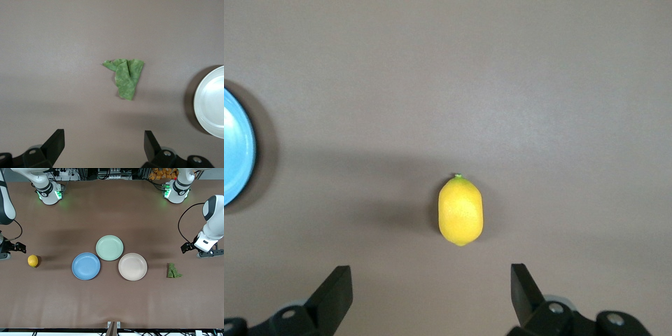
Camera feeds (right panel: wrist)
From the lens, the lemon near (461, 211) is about 33.1 cm away.
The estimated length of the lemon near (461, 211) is 9.5 cm.
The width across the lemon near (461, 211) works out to 5.7 cm.
